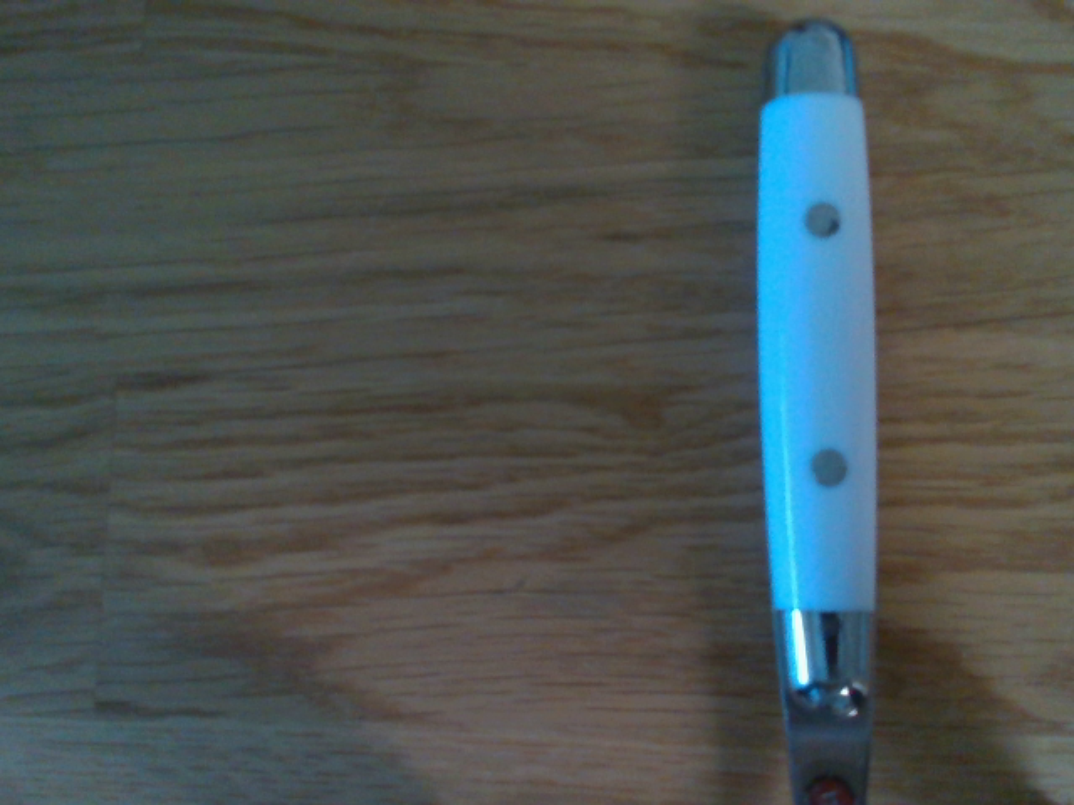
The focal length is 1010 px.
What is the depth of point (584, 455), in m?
0.151
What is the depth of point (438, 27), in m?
0.162
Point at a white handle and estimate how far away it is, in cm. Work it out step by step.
Position in the image: (814, 227)
Edge pixels: (811, 94), (822, 609)
Size in the image = sqrt((822 - 811)**2 + (609 - 94)**2) = 515 px
Actual size ~ 7.1 cm
Distance = focal length * actual size / size in the image = 1010 * 7.1 / 515 = 13.9 cm
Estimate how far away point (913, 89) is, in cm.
16.0
